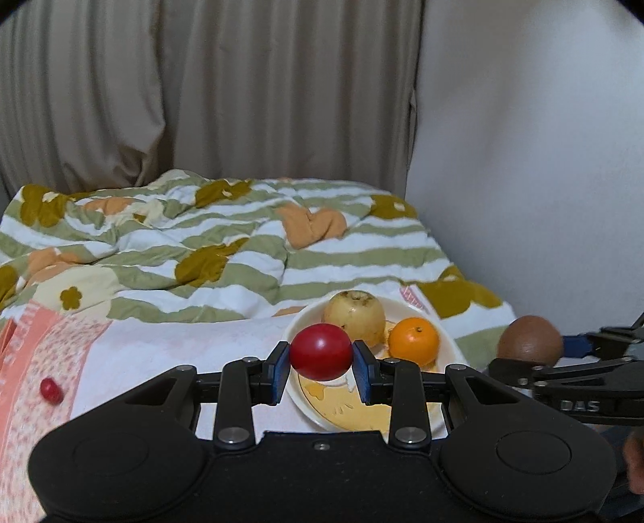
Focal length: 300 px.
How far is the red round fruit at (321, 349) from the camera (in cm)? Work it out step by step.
Real span ≈ 2.9 cm
Edges: (321, 323), (321, 381)
Span in the image = 381 − 323 = 58 px
Depth = focal length × real span ÷ span in the image = 300 × 2.9 ÷ 58 = 15.0 cm
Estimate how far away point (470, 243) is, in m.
0.954
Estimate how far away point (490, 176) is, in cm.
80.3
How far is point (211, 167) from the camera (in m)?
1.273
